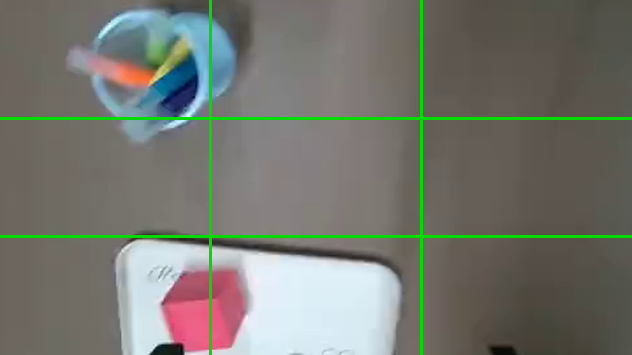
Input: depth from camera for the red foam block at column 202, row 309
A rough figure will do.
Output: 50 cm.
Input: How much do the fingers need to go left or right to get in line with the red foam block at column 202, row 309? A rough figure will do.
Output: 16 cm to the left.
